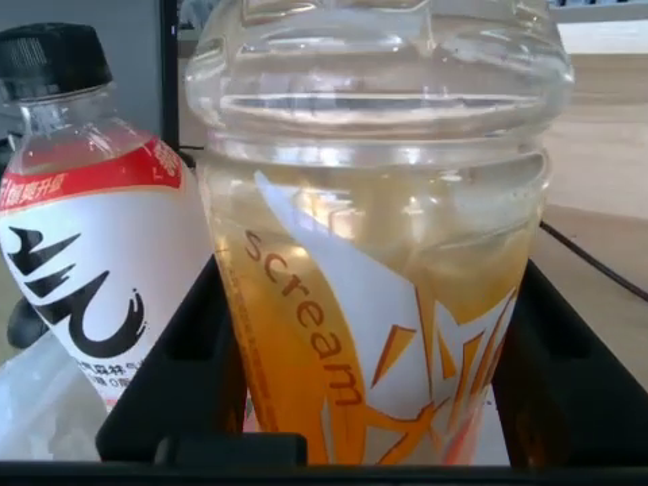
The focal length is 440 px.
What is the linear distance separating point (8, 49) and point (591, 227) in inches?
14.35

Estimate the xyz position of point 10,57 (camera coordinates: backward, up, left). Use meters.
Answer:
(-0.102, 0.043, 0.072)

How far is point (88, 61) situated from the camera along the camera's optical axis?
0.11m

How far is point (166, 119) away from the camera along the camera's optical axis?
0.29 m

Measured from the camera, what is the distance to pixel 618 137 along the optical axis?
0.32 metres

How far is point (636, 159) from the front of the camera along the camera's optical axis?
32.1 cm

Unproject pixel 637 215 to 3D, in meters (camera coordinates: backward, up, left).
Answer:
(-0.336, 0.022, -0.244)

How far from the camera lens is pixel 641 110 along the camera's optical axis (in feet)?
1.00

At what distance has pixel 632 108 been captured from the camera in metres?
0.31

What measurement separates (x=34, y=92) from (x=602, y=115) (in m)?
0.35

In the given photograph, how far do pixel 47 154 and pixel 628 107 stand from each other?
14.03 inches

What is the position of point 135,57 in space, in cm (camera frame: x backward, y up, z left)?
(-28.9, 12.1, 12.2)

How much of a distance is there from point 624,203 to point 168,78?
1.141 feet

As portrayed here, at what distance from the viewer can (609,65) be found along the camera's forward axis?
0.993 ft

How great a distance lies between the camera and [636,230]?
12.70 inches

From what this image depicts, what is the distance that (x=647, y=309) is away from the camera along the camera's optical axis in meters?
0.26
